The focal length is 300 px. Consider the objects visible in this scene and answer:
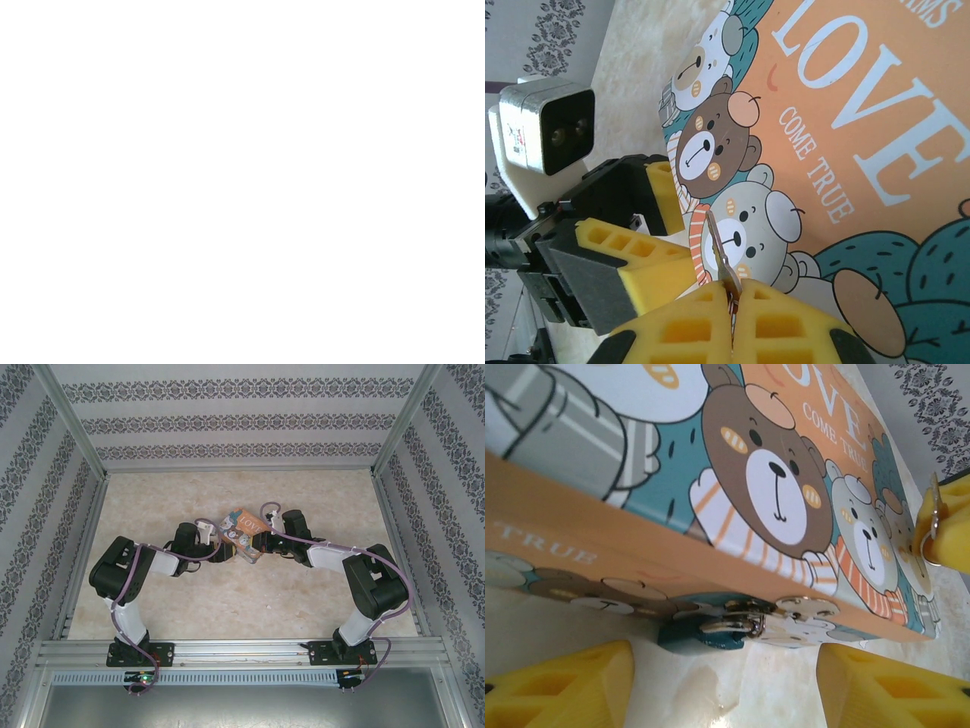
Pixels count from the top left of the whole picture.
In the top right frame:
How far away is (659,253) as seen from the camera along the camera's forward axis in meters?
0.141

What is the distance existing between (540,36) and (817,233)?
0.688 metres

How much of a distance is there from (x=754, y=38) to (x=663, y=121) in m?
0.073

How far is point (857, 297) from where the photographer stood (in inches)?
3.07

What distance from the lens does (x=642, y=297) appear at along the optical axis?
134 millimetres

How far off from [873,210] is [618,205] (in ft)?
0.570

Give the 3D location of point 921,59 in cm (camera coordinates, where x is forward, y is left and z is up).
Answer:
(7.7, -5.1, 3.3)

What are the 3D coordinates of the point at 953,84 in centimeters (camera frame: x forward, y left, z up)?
(7.1, -5.5, 2.4)

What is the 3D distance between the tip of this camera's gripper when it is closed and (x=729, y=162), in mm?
56

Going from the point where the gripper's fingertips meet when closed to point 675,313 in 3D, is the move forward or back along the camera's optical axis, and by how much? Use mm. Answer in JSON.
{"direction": "back", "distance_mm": 22}

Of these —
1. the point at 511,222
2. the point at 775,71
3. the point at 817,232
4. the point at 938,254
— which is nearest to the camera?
the point at 938,254

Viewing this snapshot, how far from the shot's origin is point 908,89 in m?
0.078

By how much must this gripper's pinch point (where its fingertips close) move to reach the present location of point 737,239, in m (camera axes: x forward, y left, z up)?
(0.020, -0.003, 0.015)

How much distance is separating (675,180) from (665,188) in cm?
5.8

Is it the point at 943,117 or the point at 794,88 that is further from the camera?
the point at 794,88

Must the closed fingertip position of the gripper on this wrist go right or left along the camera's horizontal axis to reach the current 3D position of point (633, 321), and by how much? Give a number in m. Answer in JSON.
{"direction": "left", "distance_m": 0.022}

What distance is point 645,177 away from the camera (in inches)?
8.21

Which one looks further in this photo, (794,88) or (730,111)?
(730,111)

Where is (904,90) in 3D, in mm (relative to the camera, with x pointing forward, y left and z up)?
(79, -47, 25)

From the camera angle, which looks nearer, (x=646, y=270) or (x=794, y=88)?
(x=794, y=88)

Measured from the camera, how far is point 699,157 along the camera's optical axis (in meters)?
0.143

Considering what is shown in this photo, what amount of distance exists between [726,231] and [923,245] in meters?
0.068

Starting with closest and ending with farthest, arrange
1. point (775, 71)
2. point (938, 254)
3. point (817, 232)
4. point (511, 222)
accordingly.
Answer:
point (938, 254) → point (817, 232) → point (775, 71) → point (511, 222)

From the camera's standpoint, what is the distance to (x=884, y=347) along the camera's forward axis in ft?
0.236

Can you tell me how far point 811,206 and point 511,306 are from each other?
0.797 metres

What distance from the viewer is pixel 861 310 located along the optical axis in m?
0.077

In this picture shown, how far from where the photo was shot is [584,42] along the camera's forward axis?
61.7 centimetres
